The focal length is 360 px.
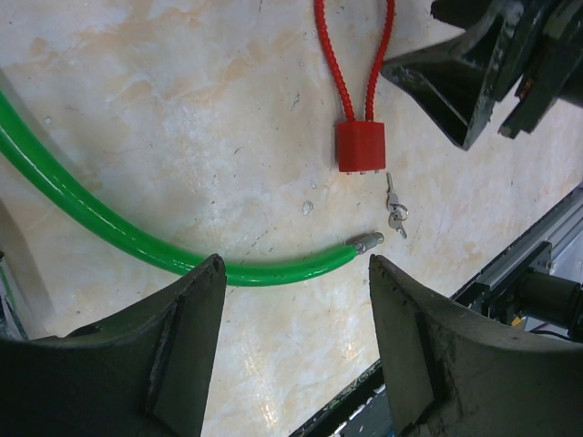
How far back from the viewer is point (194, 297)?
10.6 cm

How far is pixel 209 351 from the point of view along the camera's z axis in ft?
0.404

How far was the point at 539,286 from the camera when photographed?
45.6 cm

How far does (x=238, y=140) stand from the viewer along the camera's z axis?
18.7cm

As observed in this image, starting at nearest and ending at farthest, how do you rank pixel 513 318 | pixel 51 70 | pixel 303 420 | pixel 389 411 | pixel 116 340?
pixel 116 340 < pixel 51 70 < pixel 303 420 < pixel 389 411 < pixel 513 318

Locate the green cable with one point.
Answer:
[182,259]

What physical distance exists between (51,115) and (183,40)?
2.53 inches

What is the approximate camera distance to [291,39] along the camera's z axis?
0.194 m

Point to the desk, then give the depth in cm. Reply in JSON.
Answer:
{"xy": [137, 91], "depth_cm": 15.2}

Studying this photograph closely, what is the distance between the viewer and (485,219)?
394 millimetres

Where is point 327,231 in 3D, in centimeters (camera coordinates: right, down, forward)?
(2.1, 0.9, 24.2)

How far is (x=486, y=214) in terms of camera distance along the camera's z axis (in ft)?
1.290

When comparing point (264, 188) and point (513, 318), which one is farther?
point (513, 318)

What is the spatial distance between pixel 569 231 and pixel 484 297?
12.09 inches

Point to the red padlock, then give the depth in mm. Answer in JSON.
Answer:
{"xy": [361, 147], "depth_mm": 218}

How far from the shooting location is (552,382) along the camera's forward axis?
4.7 centimetres

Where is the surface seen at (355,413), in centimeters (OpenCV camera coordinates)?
(5.2, 17.0, 30.8)

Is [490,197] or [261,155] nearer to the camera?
[261,155]

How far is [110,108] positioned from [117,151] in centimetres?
1.8

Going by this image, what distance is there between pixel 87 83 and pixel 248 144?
3.07 inches
